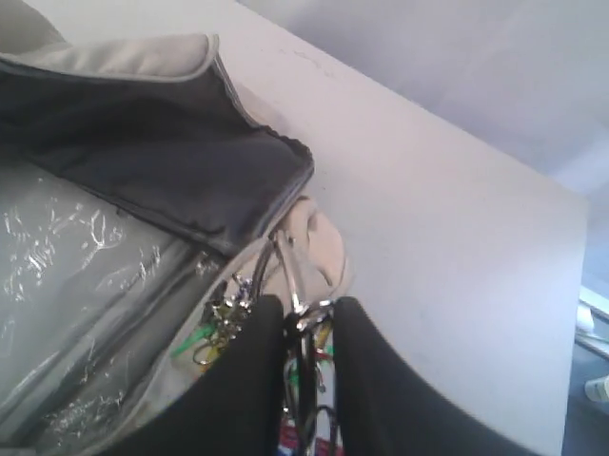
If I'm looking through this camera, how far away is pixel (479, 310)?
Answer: 0.577 m
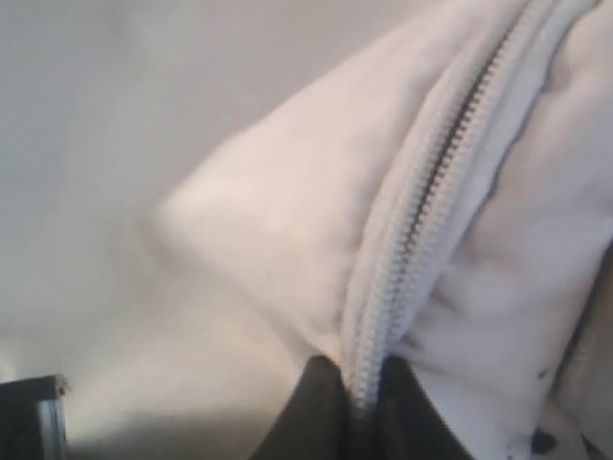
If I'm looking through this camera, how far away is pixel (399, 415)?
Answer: 0.093 m
